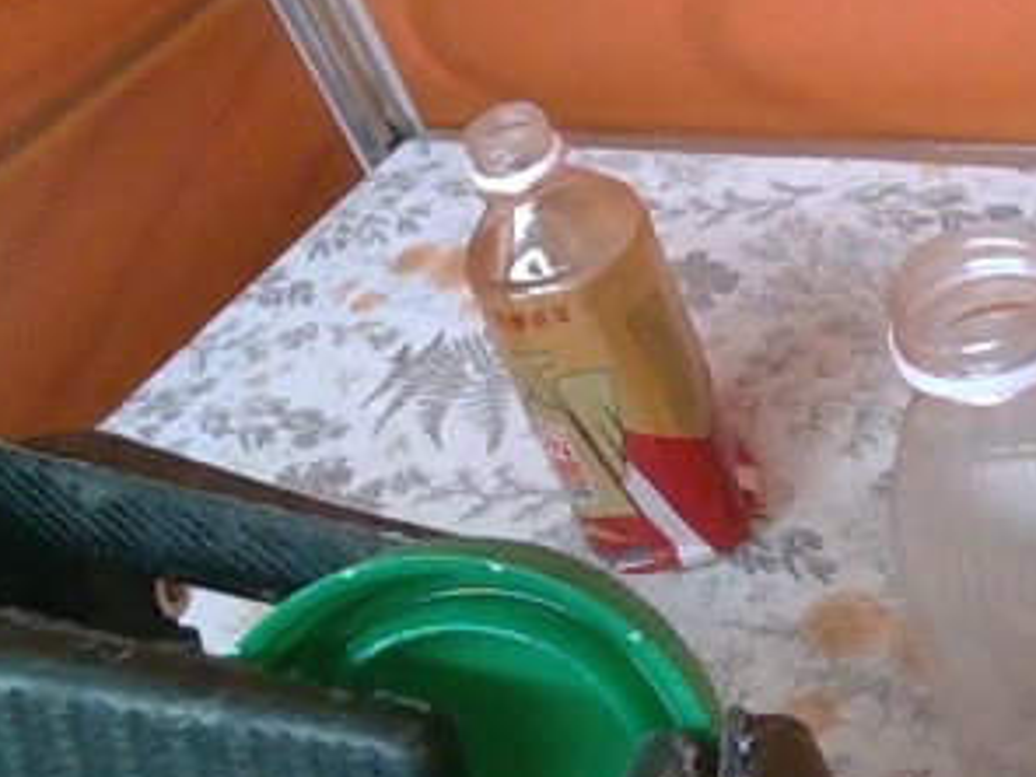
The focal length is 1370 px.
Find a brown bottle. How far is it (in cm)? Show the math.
Pixel: (596, 376)
Endpoints: (504, 372), (683, 302)
Apparent size = sqrt((683 - 504)^2 + (372 - 302)^2) = 192 px
Real size: about 6.5 cm
Distance from the camera = focal length * real size / apparent size = 1370 * 6.5 / 192 = 46.4 cm
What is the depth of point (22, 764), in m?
0.079
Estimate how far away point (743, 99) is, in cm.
78.1
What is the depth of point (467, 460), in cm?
61.1
